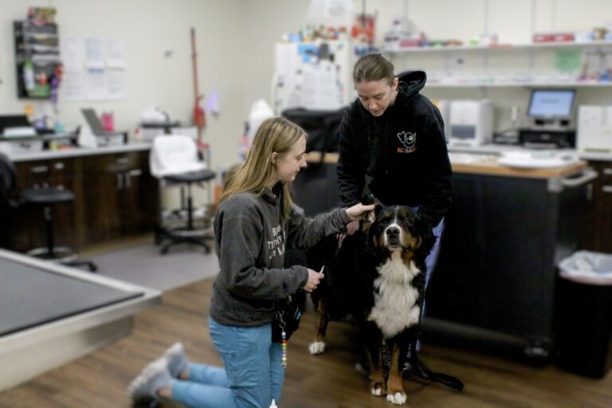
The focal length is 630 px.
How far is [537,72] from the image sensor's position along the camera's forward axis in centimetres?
607

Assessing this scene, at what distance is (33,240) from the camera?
535 centimetres

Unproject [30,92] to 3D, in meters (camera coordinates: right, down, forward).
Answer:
(-2.50, -1.02, 5.68)

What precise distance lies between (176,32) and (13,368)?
527cm

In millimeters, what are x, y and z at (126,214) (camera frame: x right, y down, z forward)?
(-1776, 106, 6184)

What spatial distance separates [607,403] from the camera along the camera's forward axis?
297cm

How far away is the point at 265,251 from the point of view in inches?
37.7

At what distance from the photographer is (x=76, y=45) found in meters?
6.11

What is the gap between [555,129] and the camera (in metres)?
5.53

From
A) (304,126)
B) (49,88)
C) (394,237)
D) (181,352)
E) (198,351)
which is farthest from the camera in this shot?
(49,88)

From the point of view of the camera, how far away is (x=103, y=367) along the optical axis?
353cm

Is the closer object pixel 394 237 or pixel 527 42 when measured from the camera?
pixel 394 237

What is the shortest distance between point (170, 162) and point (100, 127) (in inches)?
28.4

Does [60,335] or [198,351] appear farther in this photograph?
[198,351]

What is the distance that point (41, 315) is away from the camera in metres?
2.48

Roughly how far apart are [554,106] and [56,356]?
473 centimetres

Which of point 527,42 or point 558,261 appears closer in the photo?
point 558,261

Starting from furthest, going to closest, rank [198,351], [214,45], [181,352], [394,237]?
[214,45] > [198,351] > [181,352] > [394,237]

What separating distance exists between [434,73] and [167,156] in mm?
2888

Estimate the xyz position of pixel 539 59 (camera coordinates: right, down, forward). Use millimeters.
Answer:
(2266, -1401, 6062)

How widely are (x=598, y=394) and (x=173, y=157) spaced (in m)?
4.29

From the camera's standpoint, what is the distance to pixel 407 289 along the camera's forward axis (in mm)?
865

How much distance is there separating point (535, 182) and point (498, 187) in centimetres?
19
